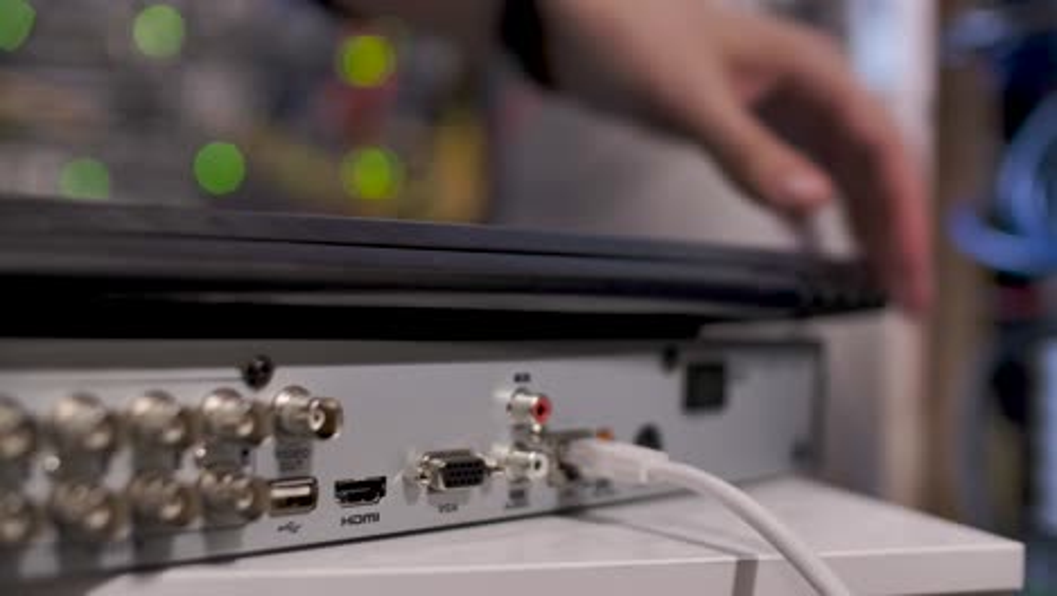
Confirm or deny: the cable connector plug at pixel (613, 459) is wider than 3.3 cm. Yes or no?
No
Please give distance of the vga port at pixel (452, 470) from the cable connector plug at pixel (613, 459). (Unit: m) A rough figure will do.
Somewhere around 0.06 m.
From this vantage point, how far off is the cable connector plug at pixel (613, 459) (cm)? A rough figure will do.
Depth: 61 cm.
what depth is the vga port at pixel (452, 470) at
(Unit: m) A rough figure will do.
Close to 0.59 m.
